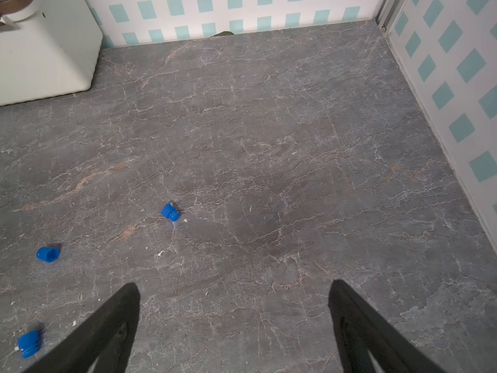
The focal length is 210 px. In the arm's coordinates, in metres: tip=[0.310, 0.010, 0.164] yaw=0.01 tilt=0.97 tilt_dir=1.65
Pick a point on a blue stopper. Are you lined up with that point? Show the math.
Blue stopper: at (170, 214)
Spot straight below the gripper: (244, 302)
Error right in the image: about -0.093 m
Error up in the image: about 0.092 m
Image right, in the arm's axes = (cos(yaw), sin(yaw)) = (cos(0.01), sin(0.01)) = (1.000, 0.010)
Image up, in the arm's axes = (-sin(yaw), cos(yaw)) = (-0.010, 1.000)
Move = error right * image right + error up * image up = -0.093 * (1.000, 0.010) + 0.092 * (-0.010, 1.000) = (-0.094, 0.091) m
Goal = tip + move = (0.310, 0.010) + (-0.094, 0.091) = (0.216, 0.101) m
Length of the move = sqrt((-0.094)^2 + 0.091^2) = 0.131 m
Lined up (within 0.02 m)? 0.131 >= 0.02, so no
